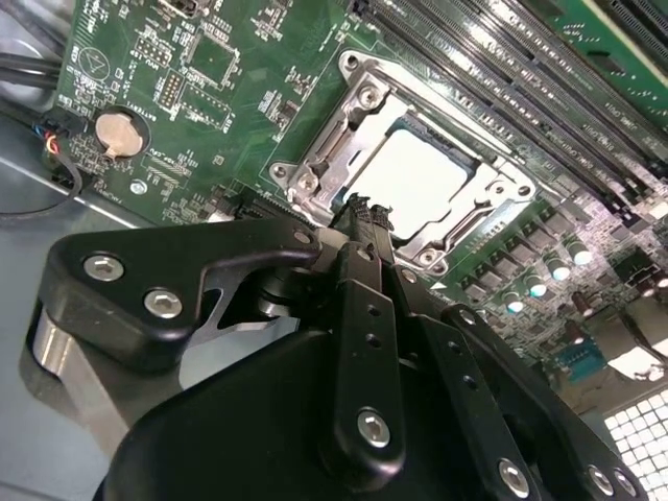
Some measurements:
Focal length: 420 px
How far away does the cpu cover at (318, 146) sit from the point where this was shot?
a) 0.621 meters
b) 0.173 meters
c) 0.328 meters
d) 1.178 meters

b

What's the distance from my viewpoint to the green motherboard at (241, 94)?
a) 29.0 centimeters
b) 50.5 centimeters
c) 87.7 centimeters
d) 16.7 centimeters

d

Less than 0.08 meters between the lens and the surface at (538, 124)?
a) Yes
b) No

b

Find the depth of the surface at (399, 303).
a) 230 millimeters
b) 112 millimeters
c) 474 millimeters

b

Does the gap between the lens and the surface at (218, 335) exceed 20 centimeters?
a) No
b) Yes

a

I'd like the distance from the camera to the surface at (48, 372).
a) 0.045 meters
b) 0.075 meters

b

